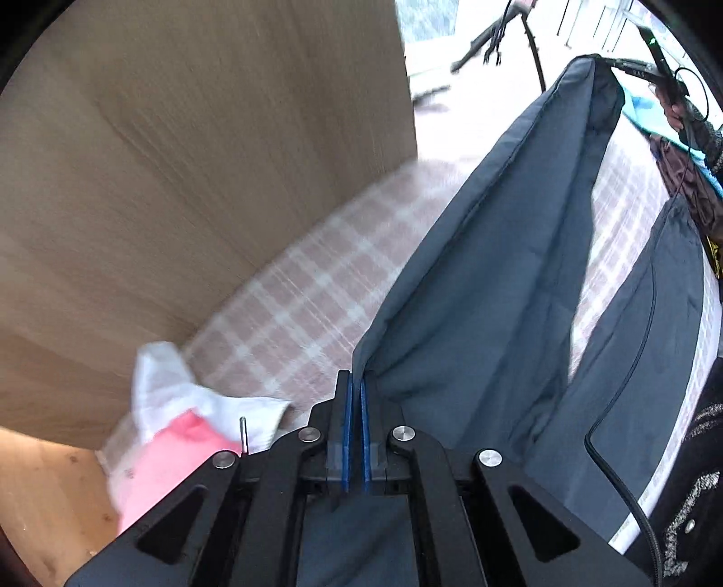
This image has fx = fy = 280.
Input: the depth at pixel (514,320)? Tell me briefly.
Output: 168 mm, roughly.
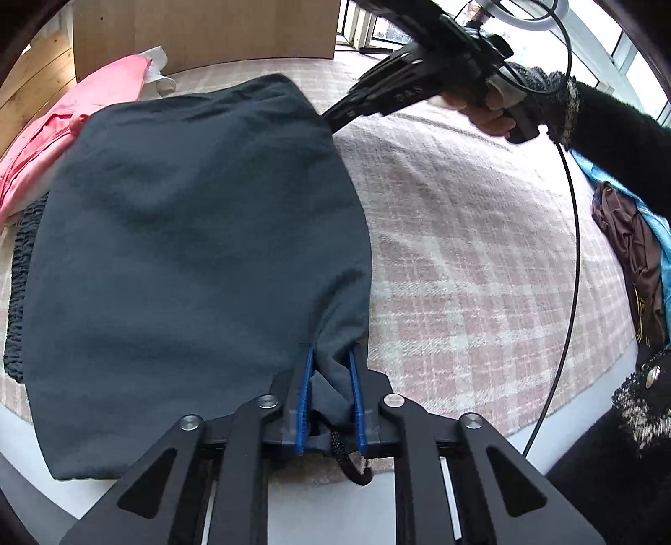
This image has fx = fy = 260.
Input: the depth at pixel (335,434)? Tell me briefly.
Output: 91 mm, roughly.
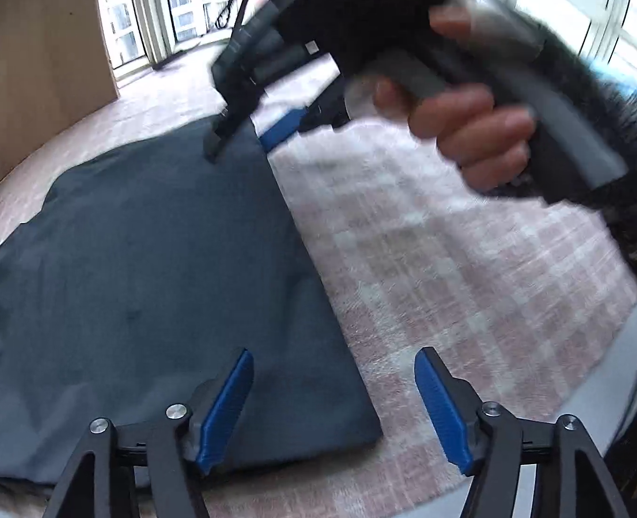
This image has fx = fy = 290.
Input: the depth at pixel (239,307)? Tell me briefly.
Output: 141 mm, roughly.
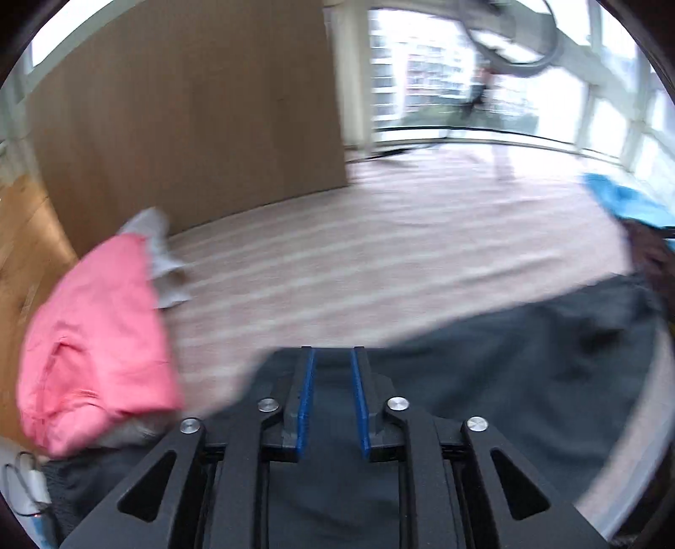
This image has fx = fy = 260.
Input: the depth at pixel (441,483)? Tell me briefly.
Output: 43 mm, roughly.
